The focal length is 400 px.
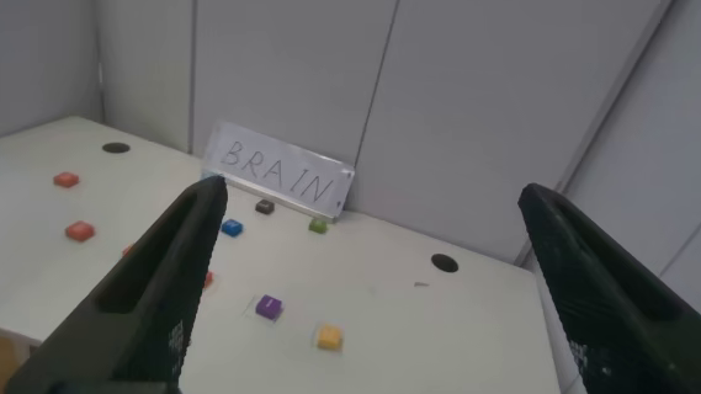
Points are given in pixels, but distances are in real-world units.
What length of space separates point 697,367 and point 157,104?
106.6 centimetres

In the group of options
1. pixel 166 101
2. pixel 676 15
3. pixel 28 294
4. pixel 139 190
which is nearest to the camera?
pixel 28 294

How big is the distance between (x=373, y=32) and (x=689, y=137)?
0.52 metres

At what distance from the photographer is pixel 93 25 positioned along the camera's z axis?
1.00 m

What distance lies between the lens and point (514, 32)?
0.71m

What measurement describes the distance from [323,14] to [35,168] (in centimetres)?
66.5

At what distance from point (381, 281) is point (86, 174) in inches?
25.69

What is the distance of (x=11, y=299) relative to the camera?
0.53m

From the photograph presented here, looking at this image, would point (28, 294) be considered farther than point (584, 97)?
No

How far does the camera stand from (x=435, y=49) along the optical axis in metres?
0.75

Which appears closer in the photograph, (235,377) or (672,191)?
(235,377)

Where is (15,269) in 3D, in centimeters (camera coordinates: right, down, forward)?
(-49.9, 10.7, 57.5)

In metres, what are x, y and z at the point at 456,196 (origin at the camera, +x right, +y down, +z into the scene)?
(0.225, -0.001, 0.858)

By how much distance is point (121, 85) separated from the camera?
38.45 inches

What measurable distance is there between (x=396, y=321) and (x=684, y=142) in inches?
18.92

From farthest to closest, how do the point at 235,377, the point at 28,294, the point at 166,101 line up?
the point at 166,101 → the point at 28,294 → the point at 235,377

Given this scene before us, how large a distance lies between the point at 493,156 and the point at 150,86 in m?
0.80

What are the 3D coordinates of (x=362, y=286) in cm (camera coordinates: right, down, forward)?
(2.2, 16.1, 71.5)

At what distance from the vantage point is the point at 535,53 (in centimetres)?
71.4

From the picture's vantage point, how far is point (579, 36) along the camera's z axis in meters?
0.69

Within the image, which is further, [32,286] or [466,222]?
[466,222]

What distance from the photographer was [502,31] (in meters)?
0.71

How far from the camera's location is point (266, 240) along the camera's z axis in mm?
766
